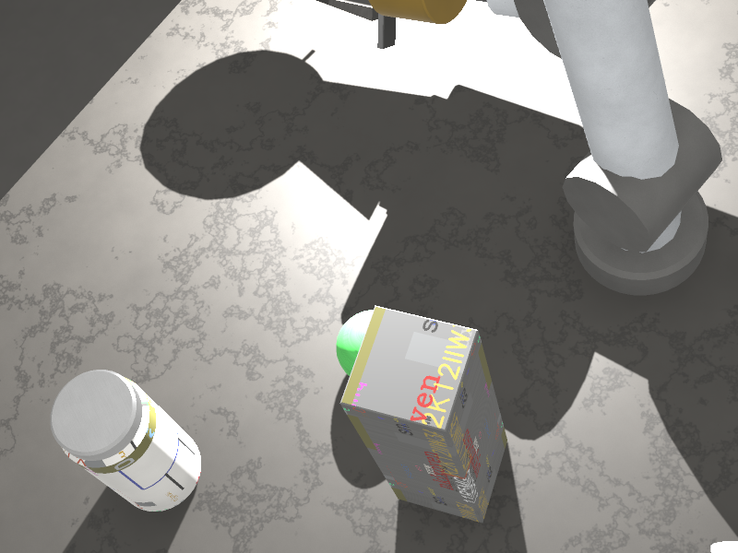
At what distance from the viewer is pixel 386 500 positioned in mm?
877

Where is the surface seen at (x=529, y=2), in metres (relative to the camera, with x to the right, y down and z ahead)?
(0.109, -0.187, 0.815)

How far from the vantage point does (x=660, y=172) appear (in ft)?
2.63

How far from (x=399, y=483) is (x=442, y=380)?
16.6 centimetres

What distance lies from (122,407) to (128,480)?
66mm

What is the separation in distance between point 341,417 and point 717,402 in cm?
27.7

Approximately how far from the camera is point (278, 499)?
0.89 metres

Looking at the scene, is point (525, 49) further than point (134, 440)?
Yes

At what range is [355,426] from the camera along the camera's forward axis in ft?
2.39

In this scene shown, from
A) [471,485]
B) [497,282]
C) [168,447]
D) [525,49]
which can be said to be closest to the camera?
[471,485]

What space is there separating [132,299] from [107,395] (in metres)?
0.20

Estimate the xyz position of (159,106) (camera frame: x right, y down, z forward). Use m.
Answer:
(-0.189, -0.153, 1.076)

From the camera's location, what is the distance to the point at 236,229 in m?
1.00

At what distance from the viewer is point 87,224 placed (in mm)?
1034

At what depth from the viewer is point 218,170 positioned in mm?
1033

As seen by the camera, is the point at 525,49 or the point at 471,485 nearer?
the point at 471,485

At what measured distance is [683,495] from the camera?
839mm

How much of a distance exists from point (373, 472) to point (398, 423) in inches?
8.18

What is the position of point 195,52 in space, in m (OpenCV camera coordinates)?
(-0.159, -0.205, 1.095)

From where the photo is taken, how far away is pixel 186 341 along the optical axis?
966 millimetres

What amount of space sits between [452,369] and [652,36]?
0.776ft

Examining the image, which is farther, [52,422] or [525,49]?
[525,49]

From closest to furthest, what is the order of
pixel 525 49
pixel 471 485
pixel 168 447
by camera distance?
pixel 471 485 → pixel 168 447 → pixel 525 49
